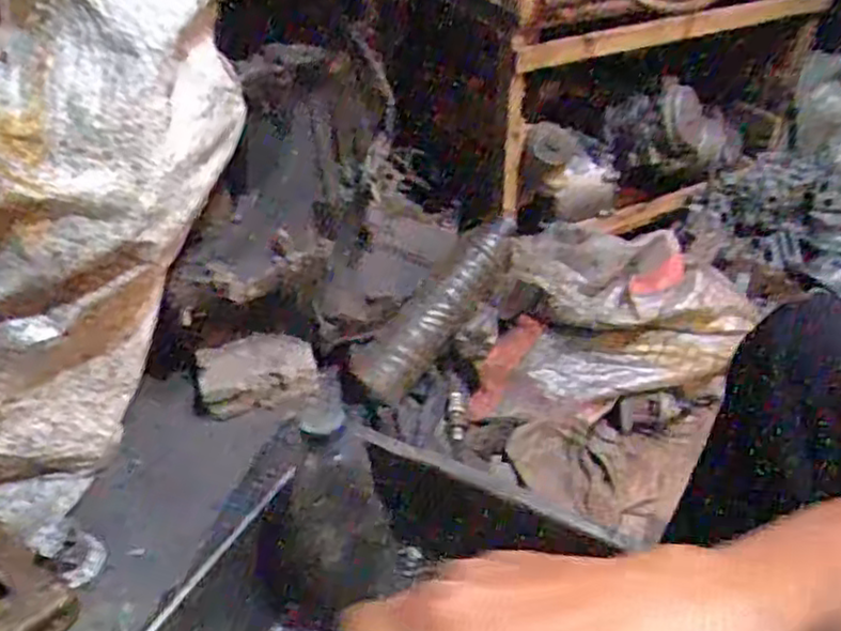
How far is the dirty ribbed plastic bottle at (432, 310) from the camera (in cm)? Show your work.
Edge pixels: (358, 383), (515, 228)
Physical span ≈ 31.9 cm
Span in pixels = √((515 − 358)² + (383 − 228)²) = 221 px
Focal length ≈ 750 px
Depth = focal length × physical span ÷ span in pixels = 750 × 31.9 ÷ 221 = 108.3 cm
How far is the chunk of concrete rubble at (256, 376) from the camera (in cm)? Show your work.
Edge pixels: (195, 386), (315, 359)
Physical span ≈ 18.5 cm
Span in pixels = √((315 − 195)² + (386 − 359)²) = 123 px
Depth = focal length × physical span ÷ span in pixels = 750 × 18.5 ÷ 123 = 112.8 cm
